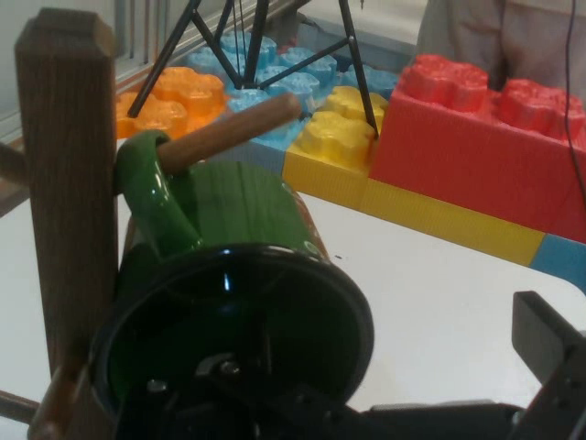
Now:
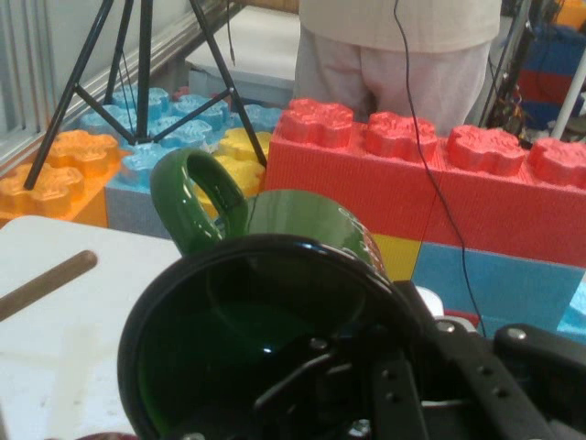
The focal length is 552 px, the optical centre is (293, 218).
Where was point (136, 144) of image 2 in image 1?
[242, 88]
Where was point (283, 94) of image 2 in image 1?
[396, 58]
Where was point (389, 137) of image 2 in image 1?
[530, 105]
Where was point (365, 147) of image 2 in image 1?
[498, 115]
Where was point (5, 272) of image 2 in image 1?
hidden
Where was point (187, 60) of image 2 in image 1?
[299, 11]
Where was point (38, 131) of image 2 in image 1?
[146, 62]
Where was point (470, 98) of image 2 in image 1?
out of view
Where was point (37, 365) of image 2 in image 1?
hidden
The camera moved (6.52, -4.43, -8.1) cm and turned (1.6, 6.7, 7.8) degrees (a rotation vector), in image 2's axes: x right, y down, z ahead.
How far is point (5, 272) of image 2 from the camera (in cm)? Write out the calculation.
Match in image 1: hidden, so can't triangulate
Depth by eye ≈ 66.8 cm
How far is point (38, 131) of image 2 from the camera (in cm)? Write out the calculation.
Match in image 1: (146, 62)
Lens distortion: small
With the camera's turn undone = (146, 62) rotated by (-1.6, -6.7, -7.8) degrees = (56, 99)
Disparity in y = 99 - 131 = -32 px
Pixels from centre = 99 - 218 = -119 px
Depth = (focal length · move down - pixels from centre · move ahead) / disparity = (552 · (-4.43) - (-119) · (-8.1)) / (-32) = (-2445.36 - 963.9) / (-32) = -3409.26 / (-32) = 106.5 cm
